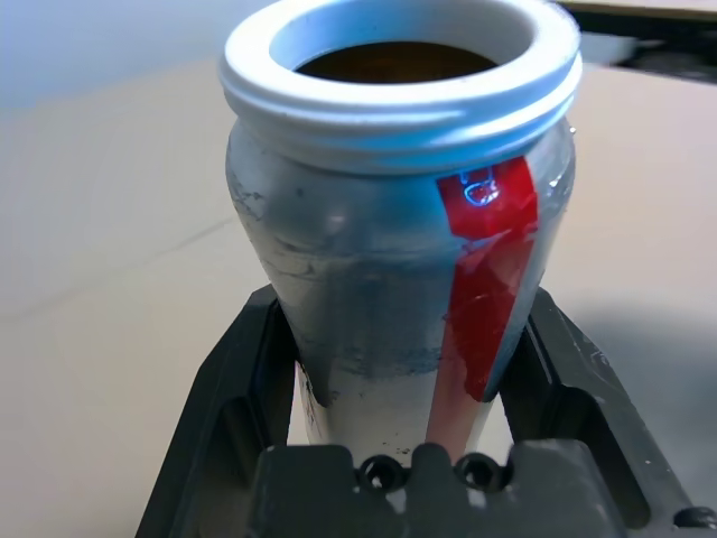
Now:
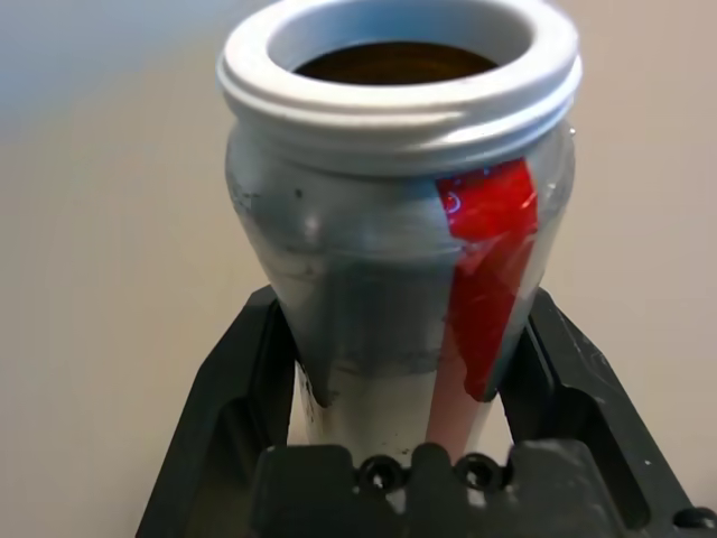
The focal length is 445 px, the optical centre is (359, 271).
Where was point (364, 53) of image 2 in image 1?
moved
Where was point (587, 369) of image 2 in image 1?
on the gripper
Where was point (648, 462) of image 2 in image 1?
on the gripper
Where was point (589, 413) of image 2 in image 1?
on the gripper
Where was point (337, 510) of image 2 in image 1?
on the gripper
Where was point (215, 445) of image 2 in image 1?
on the gripper
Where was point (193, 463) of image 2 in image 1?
on the gripper
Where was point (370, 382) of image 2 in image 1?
on the gripper
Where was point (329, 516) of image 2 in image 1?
on the gripper
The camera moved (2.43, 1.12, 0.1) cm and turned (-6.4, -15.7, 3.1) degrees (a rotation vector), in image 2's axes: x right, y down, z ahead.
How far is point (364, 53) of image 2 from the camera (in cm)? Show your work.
Match in image 1: it moved, so can't triangulate
Depth by eye ≈ 7.6 cm
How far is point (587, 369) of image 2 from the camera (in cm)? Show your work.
Match in image 1: it moves with the camera, so can't triangulate
Depth by eye ≈ 7.6 cm
